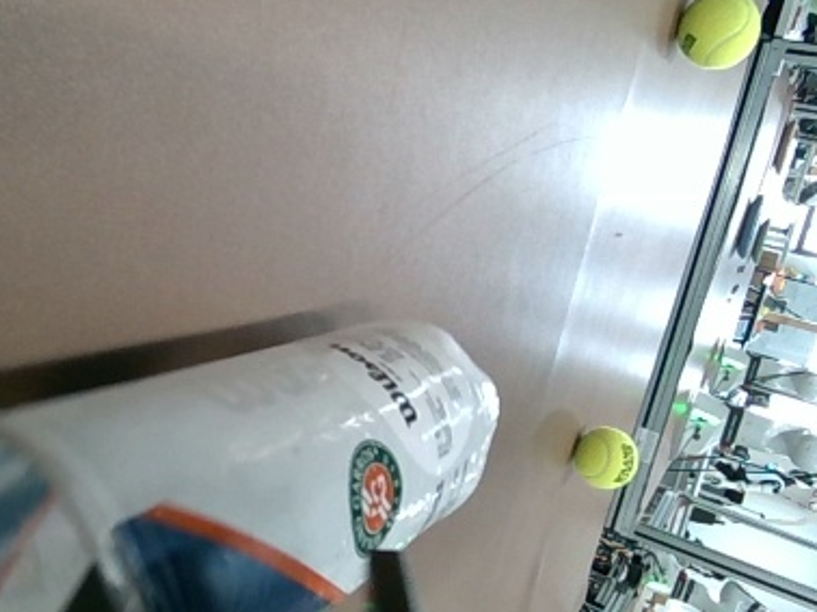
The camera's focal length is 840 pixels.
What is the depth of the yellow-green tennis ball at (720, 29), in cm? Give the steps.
Physical size ≈ 6.7 cm
Endpoints: (679, 29), (759, 29)
Apparent size = 759 - 679 = 80 px
Distance from the camera = focal length · physical size / apparent size = 840 · 6.7 / 80 = 70.3 cm
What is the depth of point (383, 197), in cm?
34.0
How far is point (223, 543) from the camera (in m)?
0.166
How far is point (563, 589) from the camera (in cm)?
122.0
